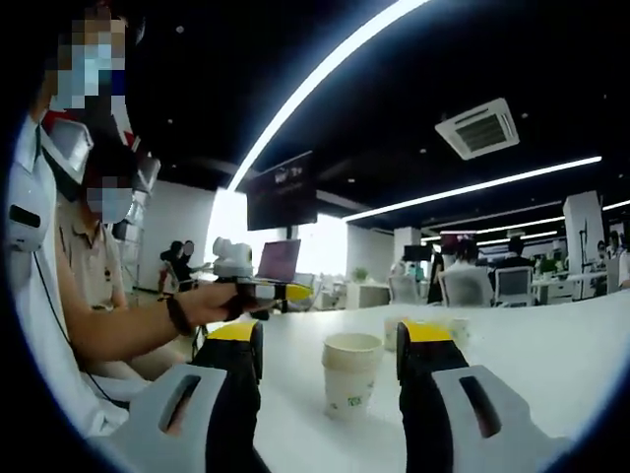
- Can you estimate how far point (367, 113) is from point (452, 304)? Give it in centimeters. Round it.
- 233 centimeters.
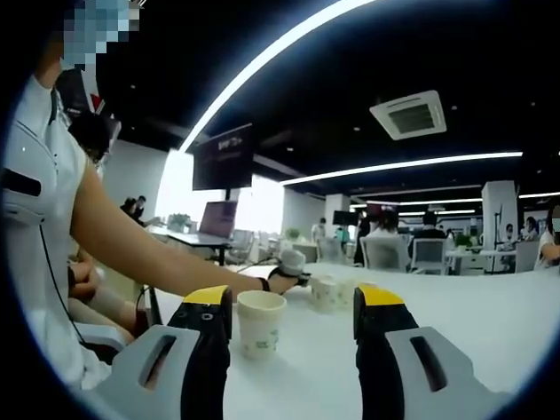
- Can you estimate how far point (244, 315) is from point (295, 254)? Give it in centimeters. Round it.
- 33 centimeters.
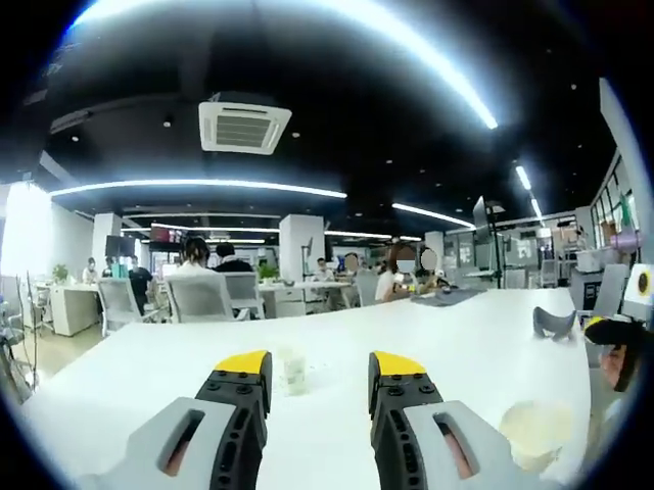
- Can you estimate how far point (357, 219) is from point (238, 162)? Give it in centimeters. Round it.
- 327 centimeters.
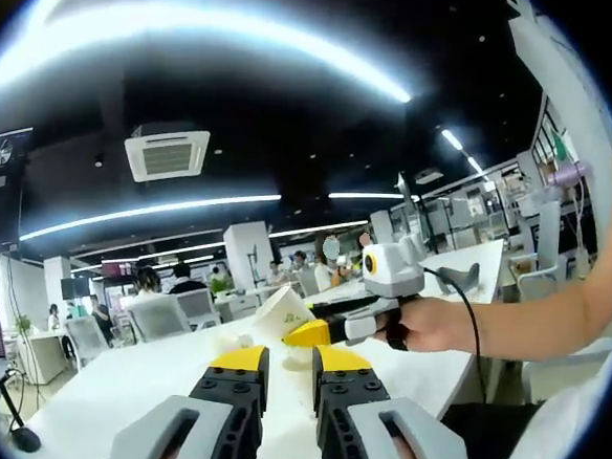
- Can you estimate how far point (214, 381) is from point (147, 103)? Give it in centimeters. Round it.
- 247 centimeters.
